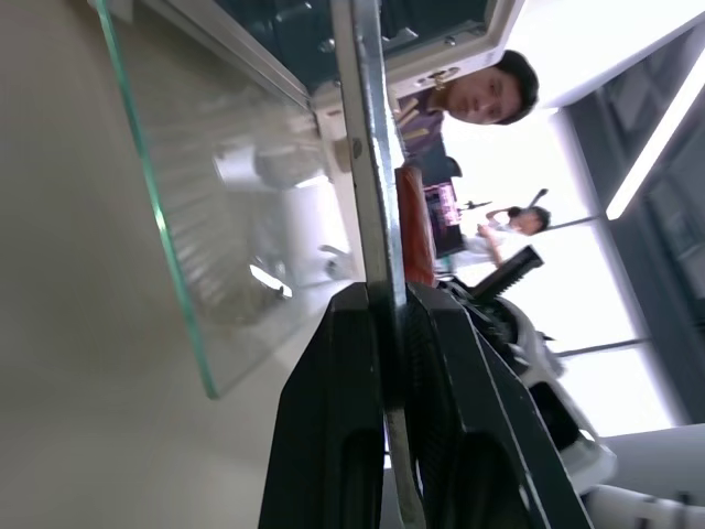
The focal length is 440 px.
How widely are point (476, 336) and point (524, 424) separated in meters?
0.015

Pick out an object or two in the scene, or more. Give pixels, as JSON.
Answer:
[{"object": "person", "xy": [485, 93]}]

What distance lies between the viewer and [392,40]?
1.189ft

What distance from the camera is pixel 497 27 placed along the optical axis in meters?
0.336

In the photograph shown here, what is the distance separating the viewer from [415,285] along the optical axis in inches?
3.38

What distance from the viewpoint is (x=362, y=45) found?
67 mm

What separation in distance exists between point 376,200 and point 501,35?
1.100ft

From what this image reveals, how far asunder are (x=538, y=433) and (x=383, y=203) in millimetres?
41

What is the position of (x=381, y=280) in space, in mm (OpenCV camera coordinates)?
(5, 2, 75)

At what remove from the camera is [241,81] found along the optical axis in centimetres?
24.8

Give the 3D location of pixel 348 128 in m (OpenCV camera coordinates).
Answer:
(-0.001, -0.023, 0.071)

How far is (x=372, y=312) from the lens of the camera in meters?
0.077

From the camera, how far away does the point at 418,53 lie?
1.174 feet

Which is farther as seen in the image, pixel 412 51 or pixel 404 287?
pixel 412 51

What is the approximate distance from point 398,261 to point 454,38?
33.6 centimetres

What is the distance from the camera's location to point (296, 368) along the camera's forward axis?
69mm

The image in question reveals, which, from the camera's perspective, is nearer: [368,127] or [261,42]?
[368,127]

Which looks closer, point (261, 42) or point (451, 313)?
point (451, 313)
